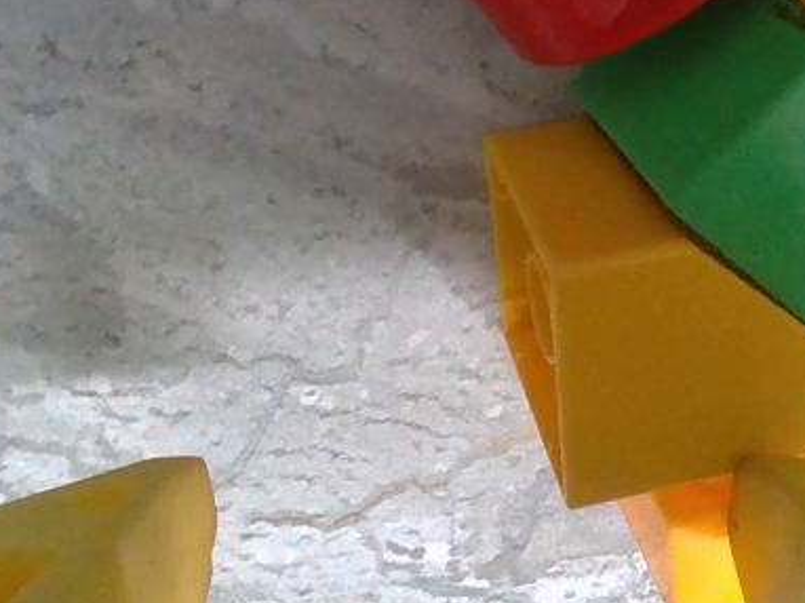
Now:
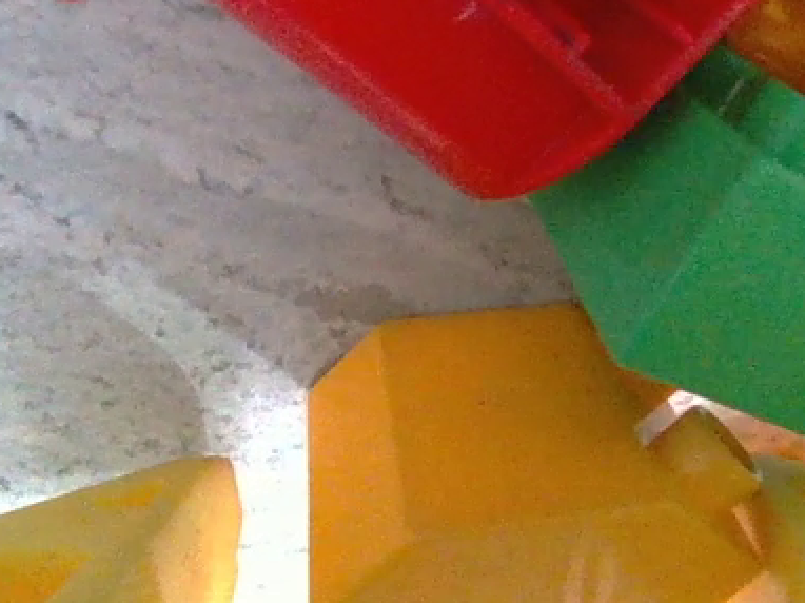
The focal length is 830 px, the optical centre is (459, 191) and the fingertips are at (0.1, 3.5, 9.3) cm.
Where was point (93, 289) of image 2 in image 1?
[216, 154]
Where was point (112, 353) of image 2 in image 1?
[226, 217]
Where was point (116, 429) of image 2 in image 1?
[222, 291]
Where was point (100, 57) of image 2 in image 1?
out of view
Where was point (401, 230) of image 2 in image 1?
[494, 112]
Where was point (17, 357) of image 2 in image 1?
[141, 217]
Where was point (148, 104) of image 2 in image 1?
out of view
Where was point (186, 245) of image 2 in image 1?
[303, 116]
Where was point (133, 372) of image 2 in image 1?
[243, 236]
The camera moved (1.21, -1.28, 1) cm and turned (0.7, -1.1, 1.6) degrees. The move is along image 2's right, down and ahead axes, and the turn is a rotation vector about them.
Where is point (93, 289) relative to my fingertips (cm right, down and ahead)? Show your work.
Same point in image 1: (216, 154)
Lens distortion: small
With the camera's turn undone = (216, 154) rotated by (-0.7, 1.1, -1.6) degrees = (233, 171)
Parallax in x = 233 - 93 = 140 px
Pixels from centre = 233 - 459 = -226 px
Depth = (focal length × move right - pixels from centre × move ahead) / parallax = (830 × 1.21 - (-226) × 1) / 140 = (1004.3 - (-226)) / 140 = 1230.3 / 140 = 8.8 cm
Right of the camera = (x - centre x) × depth / focal length = (93 - 459) × 8.8 / 830 = -3.9 cm
Down from the camera = (y - centre y) × depth / focal length = (289 - 191) × 8.8 / 830 = 1.0 cm
Offset = (right, down, depth) - fingertips = (-3.9, 1.0, 8.8) - (0.1, 3.5, 9.3) = (-4.0, -2.5, -0.5) cm
If I closed now, would that point be between the fingertips? no
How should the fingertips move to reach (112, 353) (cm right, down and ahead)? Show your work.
Same point in image 1: (226, 217)
Lens distortion: small
With the camera's turn undone = (226, 217) rotated by (-0.7, 1.1, -1.6) degrees = (244, 233)
Parallax in x = 244 - 112 = 132 px
Pixels from centre = 244 - 459 = -215 px
Depth = (focal length × move right - pixels from centre × move ahead) / parallax = (830 × 1.21 - (-215) × 1) / 132 = (1004.3 - (-215)) / 132 = 1219.3 / 132 = 9.2 cm
Right of the camera = (x - centre x) × depth / focal length = (112 - 459) × 9.2 / 830 = -3.8 cm
Down from the camera = (y - centre y) × depth / focal length = (353 - 191) × 9.2 / 830 = 1.8 cm
Offset = (right, down, depth) - fingertips = (-3.8, 1.8, 9.2) - (0.1, 3.5, 9.3) = (-3.9, -1.7, -0.1) cm
If I closed now, would that point be between the fingertips? maybe
